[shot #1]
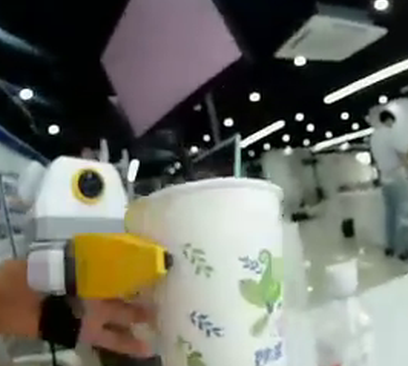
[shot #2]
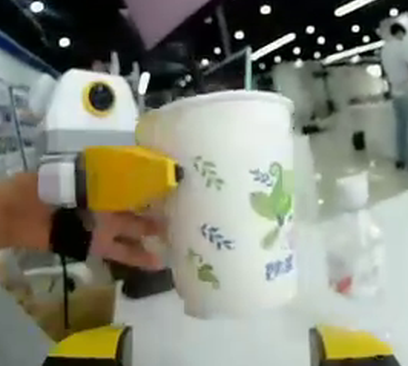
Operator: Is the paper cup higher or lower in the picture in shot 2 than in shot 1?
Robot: Higher.
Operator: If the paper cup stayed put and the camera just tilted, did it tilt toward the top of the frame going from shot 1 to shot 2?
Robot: No.
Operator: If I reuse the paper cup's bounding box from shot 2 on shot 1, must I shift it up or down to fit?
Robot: Down.
